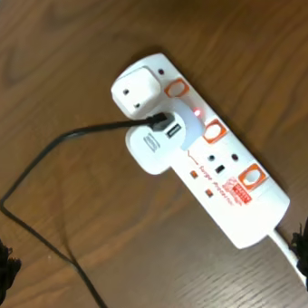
### How far past the fingertips, in the pointing direction, is the small red glow seen at [197, 113]? Tell me briefly.
Around 19.6 cm forward.

### Does reaching the small red glow seen at [197, 113] mean moving the hand left or right? Tell me briefly.
Right for the small red glow seen at [197, 113].

### Tell me the distance from the viewpoint to the white adapter seen at [147, 147]. Tell me briefly.
About 26.5 cm.

### how much left or right till im lined up with the white adapter seen at [147, 147]
Tell me briefly.
It's 0.3 cm right.

